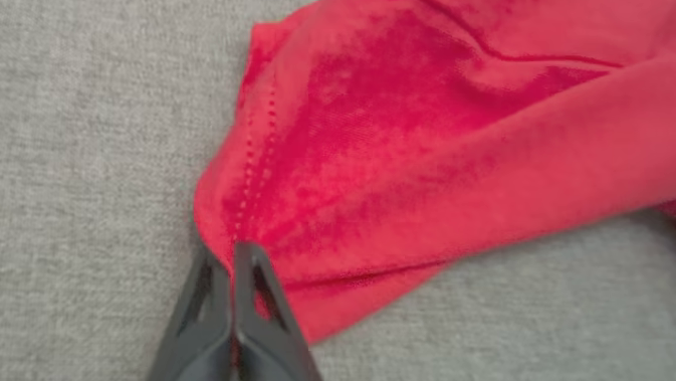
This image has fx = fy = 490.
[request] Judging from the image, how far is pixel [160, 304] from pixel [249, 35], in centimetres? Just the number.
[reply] 8.3
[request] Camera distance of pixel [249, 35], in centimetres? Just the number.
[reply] 14.0
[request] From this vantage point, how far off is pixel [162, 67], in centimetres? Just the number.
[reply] 12.1
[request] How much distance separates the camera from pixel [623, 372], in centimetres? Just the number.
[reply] 12.8
